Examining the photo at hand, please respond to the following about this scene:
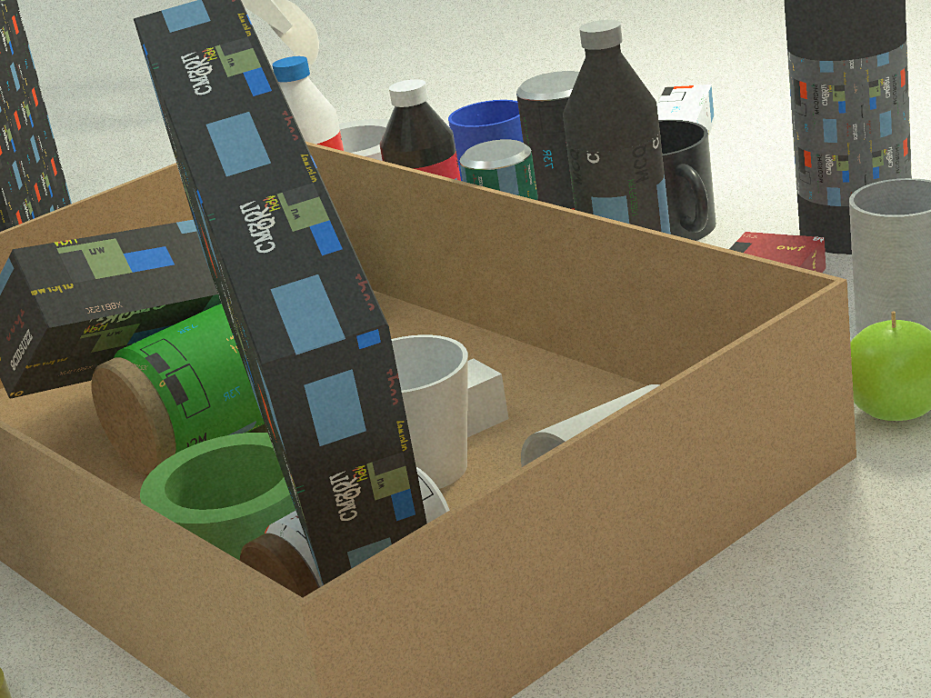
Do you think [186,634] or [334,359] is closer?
[334,359]

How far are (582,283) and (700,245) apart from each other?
0.409 ft

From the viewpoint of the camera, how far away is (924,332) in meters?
1.03

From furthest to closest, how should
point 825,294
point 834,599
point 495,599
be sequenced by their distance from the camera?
point 825,294 > point 834,599 > point 495,599

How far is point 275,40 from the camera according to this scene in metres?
2.13

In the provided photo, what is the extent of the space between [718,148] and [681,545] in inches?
27.14

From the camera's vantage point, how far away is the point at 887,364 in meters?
1.02

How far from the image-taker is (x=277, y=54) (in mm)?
2068

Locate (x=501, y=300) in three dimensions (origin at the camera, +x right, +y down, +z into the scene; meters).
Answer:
(0.026, -0.036, 1.230)

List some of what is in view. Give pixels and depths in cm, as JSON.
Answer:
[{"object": "bottle", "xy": [614, 135], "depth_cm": 121.0}, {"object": "box", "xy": [286, 284], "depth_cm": 77.5}]

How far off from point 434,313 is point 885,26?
0.40 metres

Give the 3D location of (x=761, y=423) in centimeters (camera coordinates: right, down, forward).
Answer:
(16.8, 4.2, 95.0)

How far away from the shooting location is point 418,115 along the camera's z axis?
53.00 inches

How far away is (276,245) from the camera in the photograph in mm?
794

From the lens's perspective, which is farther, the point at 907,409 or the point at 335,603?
the point at 907,409

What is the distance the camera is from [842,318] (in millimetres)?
978

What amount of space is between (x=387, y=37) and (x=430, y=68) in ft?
0.56

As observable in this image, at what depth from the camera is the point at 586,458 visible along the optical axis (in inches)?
33.76
